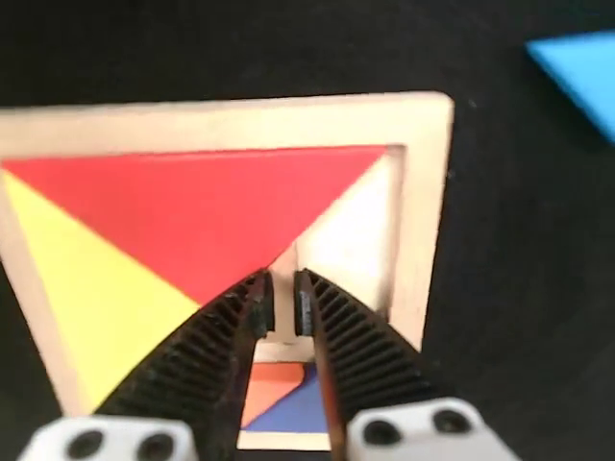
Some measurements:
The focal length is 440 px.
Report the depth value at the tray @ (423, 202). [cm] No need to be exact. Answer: Approximately 12 cm
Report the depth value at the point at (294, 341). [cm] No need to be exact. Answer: Approximately 15 cm
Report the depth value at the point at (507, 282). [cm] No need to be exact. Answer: Approximately 14 cm
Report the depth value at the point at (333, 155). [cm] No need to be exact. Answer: Approximately 11 cm
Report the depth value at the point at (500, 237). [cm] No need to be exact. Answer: Approximately 13 cm
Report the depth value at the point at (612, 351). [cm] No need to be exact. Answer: Approximately 15 cm
